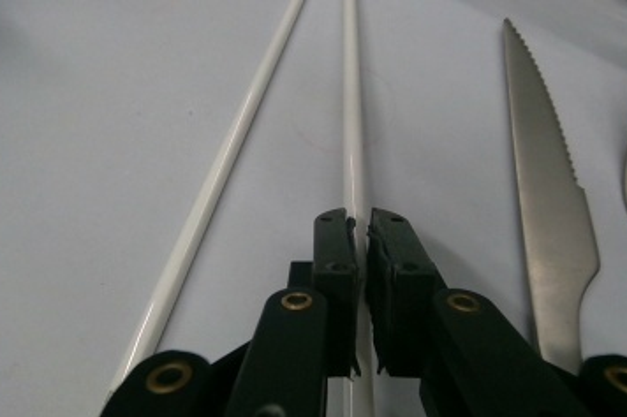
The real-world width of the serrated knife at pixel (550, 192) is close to 1.9 centimeters.
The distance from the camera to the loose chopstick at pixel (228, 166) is 14.1 centimeters.
